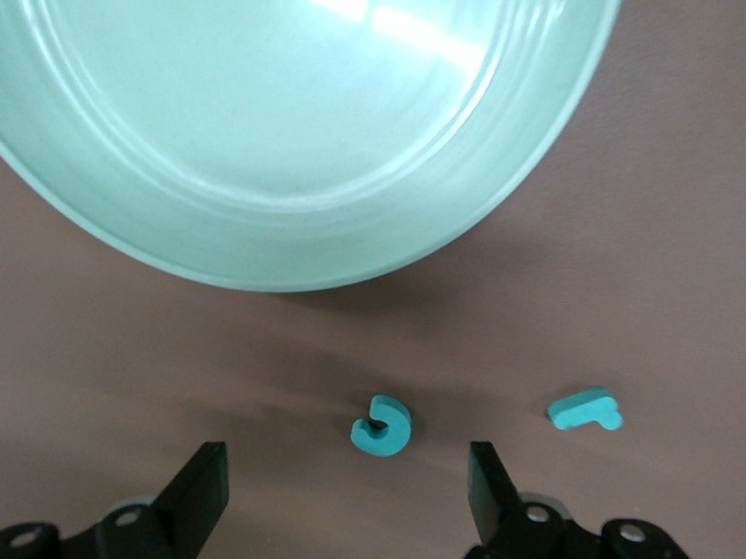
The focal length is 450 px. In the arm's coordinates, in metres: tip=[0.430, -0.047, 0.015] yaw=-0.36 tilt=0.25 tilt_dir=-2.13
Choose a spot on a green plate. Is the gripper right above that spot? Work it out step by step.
Green plate: pixel (278, 144)
Where the gripper would land: (355, 412)
Offset right in the picture ~ -0.023 m
Offset up in the picture ~ 0.108 m
Picture right, in the arm's axes = (cos(yaw), sin(yaw)) = (cos(-0.36), sin(-0.36)) = (0.936, -0.352)
Picture up, in the arm's axes = (-sin(yaw), cos(yaw)) = (0.352, 0.936)
Move = offset right * picture right + offset up * picture up = -0.023 * (0.936, -0.352) + 0.108 * (0.352, 0.936) = (0.016, 0.109) m
Goal = tip + move = (0.430, -0.047) + (0.016, 0.109) = (0.446, 0.062) m
Length of the move = sqrt(0.016**2 + 0.109**2) = 0.110 m
Lined up (within 0.02 m)? 0.110 >= 0.02, so no
